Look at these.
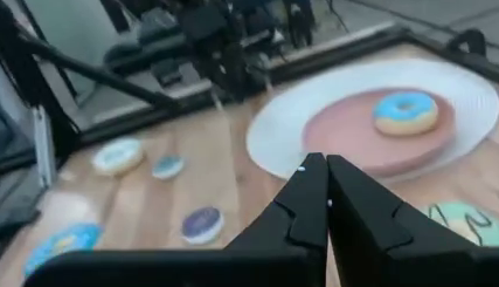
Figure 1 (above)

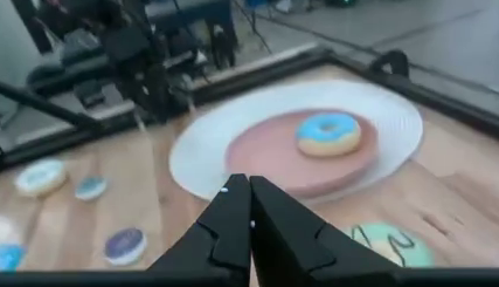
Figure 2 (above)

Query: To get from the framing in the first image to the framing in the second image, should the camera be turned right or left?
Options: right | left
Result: right
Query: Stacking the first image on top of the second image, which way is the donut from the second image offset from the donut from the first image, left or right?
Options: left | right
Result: left
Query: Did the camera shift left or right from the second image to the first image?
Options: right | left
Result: left
